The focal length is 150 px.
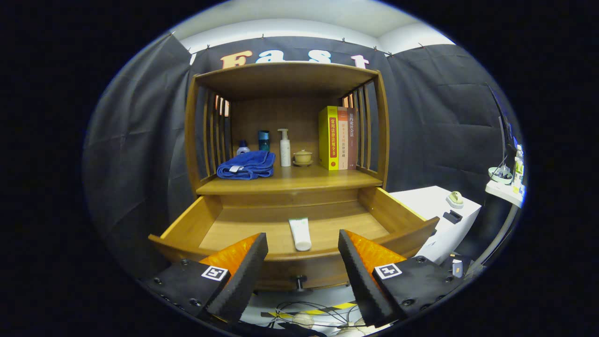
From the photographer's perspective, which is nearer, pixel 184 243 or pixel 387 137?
pixel 184 243

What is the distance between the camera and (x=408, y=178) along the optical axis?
40.97 inches

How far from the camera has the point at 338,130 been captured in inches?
21.30

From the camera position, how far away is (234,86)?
42.1 cm

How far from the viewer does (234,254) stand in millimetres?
92

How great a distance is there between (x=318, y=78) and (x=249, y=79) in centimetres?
23.3

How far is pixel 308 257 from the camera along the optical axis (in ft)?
0.567

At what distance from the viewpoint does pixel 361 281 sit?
0.200 feet

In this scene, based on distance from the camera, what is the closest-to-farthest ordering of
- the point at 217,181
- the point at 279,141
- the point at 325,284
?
the point at 325,284, the point at 217,181, the point at 279,141

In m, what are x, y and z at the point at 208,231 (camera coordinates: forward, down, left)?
(0.349, 0.188, 0.272)

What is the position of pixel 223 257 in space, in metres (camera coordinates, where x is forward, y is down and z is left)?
(0.085, 0.069, 0.058)

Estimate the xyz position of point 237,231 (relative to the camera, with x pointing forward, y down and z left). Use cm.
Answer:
(37.0, 18.2, 18.5)

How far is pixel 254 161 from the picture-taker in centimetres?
49.1

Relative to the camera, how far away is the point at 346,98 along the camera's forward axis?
0.640m

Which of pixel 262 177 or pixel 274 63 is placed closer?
pixel 274 63

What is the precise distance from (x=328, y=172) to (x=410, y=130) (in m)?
0.945

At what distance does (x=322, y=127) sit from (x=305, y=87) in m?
0.211

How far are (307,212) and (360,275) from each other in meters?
0.416

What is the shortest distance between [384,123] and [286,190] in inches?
13.26

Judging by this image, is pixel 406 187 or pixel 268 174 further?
pixel 406 187

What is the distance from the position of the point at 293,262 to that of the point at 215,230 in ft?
1.008

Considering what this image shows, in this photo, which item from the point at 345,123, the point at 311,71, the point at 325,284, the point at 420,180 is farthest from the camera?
the point at 420,180

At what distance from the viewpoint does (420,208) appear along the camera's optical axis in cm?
49.3
